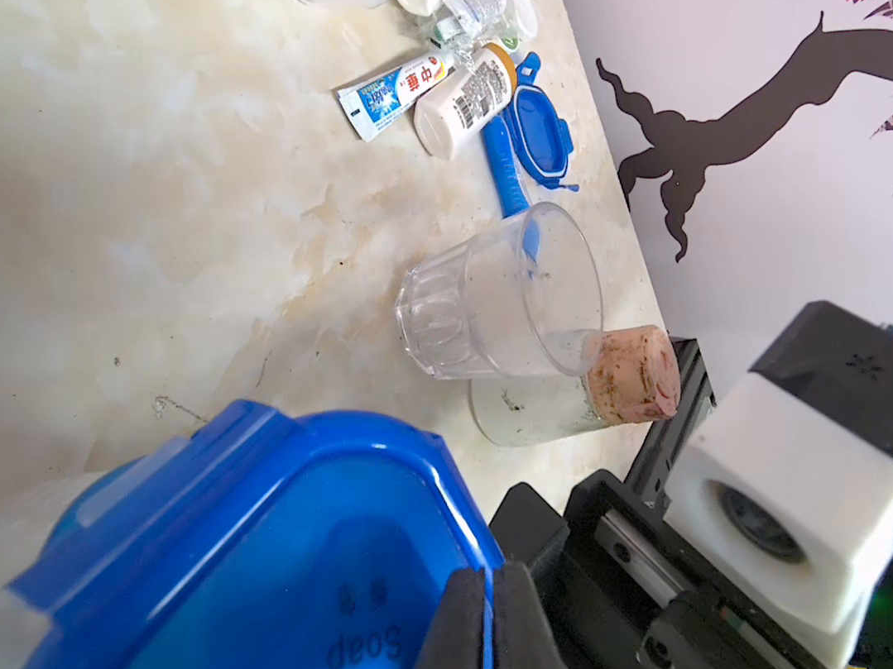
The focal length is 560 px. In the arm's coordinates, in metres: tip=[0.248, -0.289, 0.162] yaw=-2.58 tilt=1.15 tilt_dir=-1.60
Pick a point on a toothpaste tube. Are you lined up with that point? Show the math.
Toothpaste tube: pixel (377, 98)
Spot straight below the gripper: (119, 569)
Offset right in the picture: about 0.082 m
Offset up in the picture: about 0.230 m
Picture right, in the arm's axes = (cos(yaw), sin(yaw)) = (cos(-2.58), sin(-2.58)) = (-0.846, -0.533)
Picture up, in the arm's axes = (-sin(yaw), cos(yaw)) = (0.533, -0.846)
Move = offset right * picture right + offset up * picture up = 0.082 * (-0.846, -0.533) + 0.230 * (0.533, -0.846) = (0.053, -0.238) m
New position = tip + move = (0.248, -0.289) + (0.053, -0.238) = (0.301, -0.527) m
Length of the move = sqrt(0.053^2 + (-0.238)^2) = 0.244 m
Lined up (within 0.02 m)? 0.244 >= 0.02, so no
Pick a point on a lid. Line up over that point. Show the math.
Lid: pixel (234, 585)
Spot straight below the gripper: (119, 569)
Offset right in the picture: about -0.040 m, after correcting for the viewing angle (in raw pixels, the point is right of the landing spot)
Offset up in the picture: about 0.004 m
Picture right, in the arm's axes = (cos(yaw), sin(yaw)) = (cos(-2.58), sin(-2.58)) = (-0.846, -0.533)
Picture up, in the arm's axes = (-sin(yaw), cos(yaw)) = (0.533, -0.846)
Move = offset right * picture right + offset up * picture up = -0.040 * (-0.846, -0.533) + 0.004 * (0.533, -0.846) = (0.036, 0.018) m
New position = tip + move = (0.248, -0.289) + (0.036, 0.018) = (0.284, -0.271) m
Length of the move = sqrt(0.036^2 + 0.018^2) = 0.040 m
Lined up before moving (within 0.02 m)? 0.040 >= 0.02, so no
